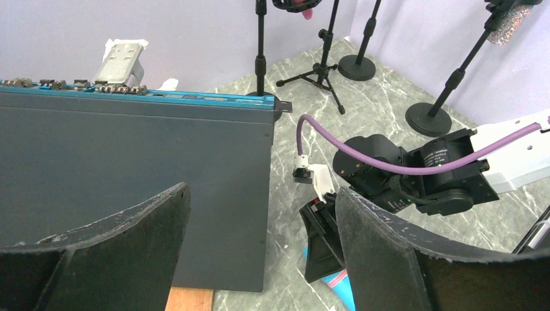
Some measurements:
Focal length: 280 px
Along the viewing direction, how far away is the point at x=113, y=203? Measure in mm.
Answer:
Somewhere near 360 mm.
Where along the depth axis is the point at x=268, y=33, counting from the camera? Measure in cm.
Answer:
Its depth is about 74.3 cm.
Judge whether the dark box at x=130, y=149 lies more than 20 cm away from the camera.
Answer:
Yes.
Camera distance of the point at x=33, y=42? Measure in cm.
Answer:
It's roughly 45.7 cm from the lens.
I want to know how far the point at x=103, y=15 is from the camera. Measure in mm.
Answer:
I'd say 491 mm.
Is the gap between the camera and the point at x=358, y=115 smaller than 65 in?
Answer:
Yes.
